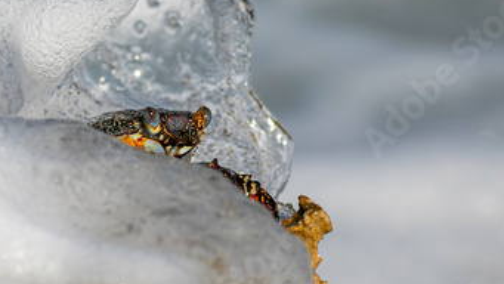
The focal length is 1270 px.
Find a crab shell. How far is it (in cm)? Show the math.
Pixel: (157, 129)
Edge pixels: (89, 123), (203, 130)
Span in pixels = √((203 − 89)² + (130 − 123)²) = 114 px
Real span ≈ 4.8 cm
Distance = focal length × real span ÷ span in pixels = 1270 × 4.8 ÷ 114 = 53.5 cm
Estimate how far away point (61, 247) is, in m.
0.440
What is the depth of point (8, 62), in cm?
61.2
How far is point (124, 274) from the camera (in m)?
0.430
